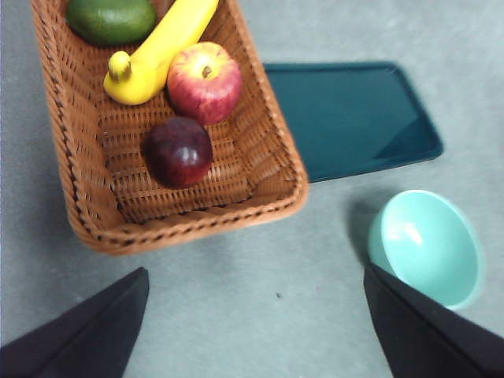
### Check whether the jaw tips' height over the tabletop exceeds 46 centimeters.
no

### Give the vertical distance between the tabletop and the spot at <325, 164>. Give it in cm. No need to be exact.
0 centimeters

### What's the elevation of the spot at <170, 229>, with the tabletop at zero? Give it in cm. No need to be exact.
7 centimeters

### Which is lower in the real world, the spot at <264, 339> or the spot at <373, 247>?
the spot at <264, 339>

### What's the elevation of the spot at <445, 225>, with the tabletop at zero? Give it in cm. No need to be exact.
4 centimeters

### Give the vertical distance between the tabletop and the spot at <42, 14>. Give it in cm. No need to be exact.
6 centimeters

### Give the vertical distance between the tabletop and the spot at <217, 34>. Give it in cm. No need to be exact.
3 centimeters

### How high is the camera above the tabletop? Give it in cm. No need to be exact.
33 centimeters

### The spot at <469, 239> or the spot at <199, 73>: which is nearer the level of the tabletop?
the spot at <469, 239>

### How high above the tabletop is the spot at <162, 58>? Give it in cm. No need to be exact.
6 centimeters

